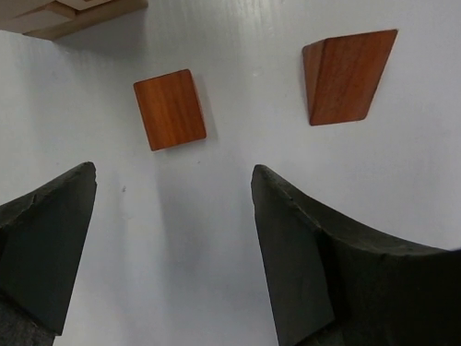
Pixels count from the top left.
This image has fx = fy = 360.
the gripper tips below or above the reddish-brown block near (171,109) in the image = below
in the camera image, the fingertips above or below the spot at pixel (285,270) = above
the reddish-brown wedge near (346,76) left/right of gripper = right
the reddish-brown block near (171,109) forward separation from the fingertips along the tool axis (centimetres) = 4.2
